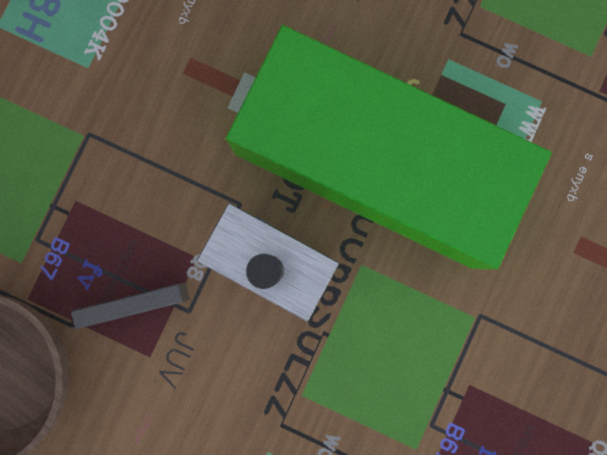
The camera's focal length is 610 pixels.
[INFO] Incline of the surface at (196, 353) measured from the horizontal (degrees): 0°
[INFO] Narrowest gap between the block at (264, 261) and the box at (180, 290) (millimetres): 23 mm
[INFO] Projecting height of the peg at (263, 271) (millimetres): 36 mm
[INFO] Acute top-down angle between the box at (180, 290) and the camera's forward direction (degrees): 78°
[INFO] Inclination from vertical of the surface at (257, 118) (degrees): 90°
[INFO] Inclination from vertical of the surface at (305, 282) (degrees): 90°
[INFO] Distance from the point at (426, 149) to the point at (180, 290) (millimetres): 159 mm
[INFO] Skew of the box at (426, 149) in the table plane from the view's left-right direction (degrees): 26°
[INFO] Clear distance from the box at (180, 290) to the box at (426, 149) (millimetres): 84 mm
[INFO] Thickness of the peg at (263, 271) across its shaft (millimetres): 15 mm
